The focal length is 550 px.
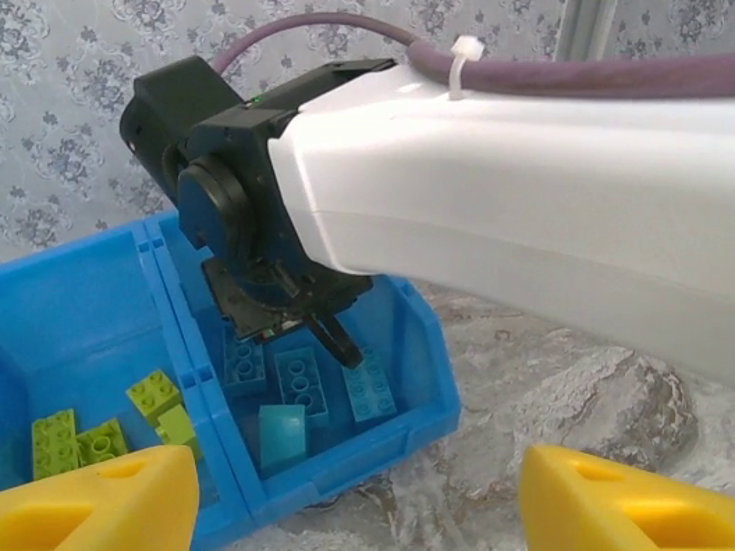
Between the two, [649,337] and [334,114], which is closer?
[649,337]

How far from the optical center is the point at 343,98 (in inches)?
6.68

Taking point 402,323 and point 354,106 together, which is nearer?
point 354,106

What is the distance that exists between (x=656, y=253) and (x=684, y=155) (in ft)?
0.066

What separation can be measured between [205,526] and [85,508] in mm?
283

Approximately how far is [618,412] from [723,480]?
0.077 metres

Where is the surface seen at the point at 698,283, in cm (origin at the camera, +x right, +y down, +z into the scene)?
(6.2, 0.1, 10.4)

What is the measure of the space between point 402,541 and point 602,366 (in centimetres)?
21.8

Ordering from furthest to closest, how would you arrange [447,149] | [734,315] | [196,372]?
[196,372]
[447,149]
[734,315]

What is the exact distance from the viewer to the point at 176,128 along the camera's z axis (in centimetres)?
25.6

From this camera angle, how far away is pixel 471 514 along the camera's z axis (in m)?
0.376

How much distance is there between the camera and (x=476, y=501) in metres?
0.381

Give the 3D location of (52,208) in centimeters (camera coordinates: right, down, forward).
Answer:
(-32.3, -6.9, 54.5)

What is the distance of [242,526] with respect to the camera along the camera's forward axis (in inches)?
12.96

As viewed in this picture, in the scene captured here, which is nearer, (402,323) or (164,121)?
(164,121)

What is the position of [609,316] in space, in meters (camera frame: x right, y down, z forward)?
(0.054, 0.009, 0.125)

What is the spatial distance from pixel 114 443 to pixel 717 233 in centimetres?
40.8

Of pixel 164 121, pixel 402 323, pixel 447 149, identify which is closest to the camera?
pixel 447 149

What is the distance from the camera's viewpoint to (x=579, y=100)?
4.64 inches

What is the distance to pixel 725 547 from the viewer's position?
6.4cm

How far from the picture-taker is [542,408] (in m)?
0.431

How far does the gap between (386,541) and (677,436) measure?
0.230 m

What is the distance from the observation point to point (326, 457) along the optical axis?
1.139 feet
